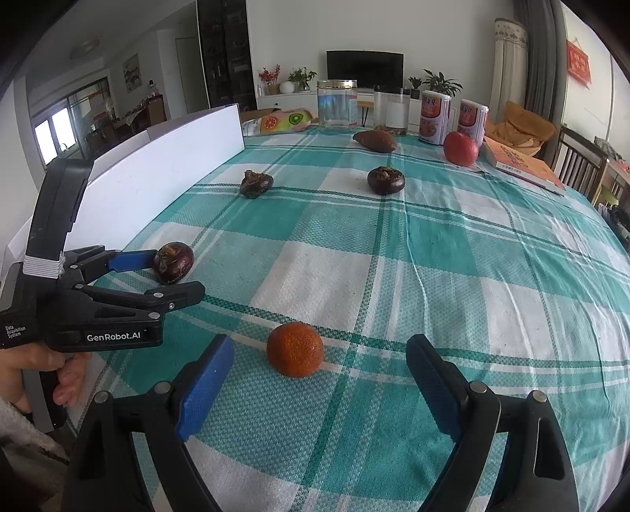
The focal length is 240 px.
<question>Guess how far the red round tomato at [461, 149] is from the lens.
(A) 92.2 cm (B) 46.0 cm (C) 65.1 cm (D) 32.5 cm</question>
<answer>D</answer>
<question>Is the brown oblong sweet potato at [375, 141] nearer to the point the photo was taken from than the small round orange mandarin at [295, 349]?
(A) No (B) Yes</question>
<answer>A</answer>
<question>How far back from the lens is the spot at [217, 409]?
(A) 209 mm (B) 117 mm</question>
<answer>B</answer>
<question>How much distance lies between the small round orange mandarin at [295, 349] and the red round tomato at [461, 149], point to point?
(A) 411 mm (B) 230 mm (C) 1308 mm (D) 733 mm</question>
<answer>A</answer>
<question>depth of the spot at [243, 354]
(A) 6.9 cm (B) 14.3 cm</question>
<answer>B</answer>
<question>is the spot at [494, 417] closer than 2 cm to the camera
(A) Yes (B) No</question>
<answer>B</answer>
